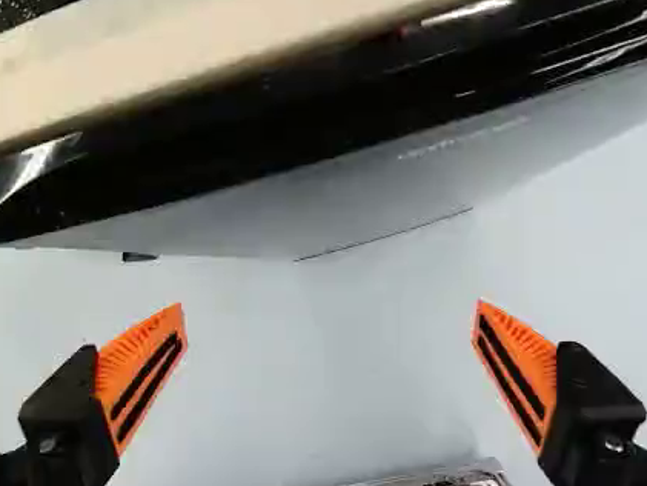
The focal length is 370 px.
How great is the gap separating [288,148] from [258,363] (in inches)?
33.81

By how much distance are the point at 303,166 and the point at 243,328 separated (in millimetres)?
839

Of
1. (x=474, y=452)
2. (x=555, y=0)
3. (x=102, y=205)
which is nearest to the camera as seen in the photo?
(x=555, y=0)

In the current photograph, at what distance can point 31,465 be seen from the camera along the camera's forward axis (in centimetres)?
10.3

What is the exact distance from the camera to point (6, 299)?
40.42 inches

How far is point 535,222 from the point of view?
0.894 metres

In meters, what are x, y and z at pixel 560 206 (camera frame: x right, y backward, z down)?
(0.578, -0.890, -0.087)

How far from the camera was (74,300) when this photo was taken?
3.293 ft

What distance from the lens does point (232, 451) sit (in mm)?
929

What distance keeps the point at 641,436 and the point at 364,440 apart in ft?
2.063

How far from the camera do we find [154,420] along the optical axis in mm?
952

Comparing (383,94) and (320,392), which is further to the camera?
(320,392)

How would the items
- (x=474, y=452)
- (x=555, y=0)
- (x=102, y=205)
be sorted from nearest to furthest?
(x=555, y=0)
(x=102, y=205)
(x=474, y=452)

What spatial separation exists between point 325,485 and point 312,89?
98.9 cm

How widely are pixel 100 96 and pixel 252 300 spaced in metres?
0.835

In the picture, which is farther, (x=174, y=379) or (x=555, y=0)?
(x=174, y=379)

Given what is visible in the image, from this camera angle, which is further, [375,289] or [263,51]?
[375,289]

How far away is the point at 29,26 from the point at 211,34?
0.272 ft

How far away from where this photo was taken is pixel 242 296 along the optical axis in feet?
3.141

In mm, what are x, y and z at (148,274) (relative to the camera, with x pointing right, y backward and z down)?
(-467, -989, 86)

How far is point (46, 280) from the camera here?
1.018 metres

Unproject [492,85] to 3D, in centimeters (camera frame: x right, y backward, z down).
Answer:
(7.5, -16.0, -6.9)

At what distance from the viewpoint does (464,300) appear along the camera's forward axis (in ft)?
2.949
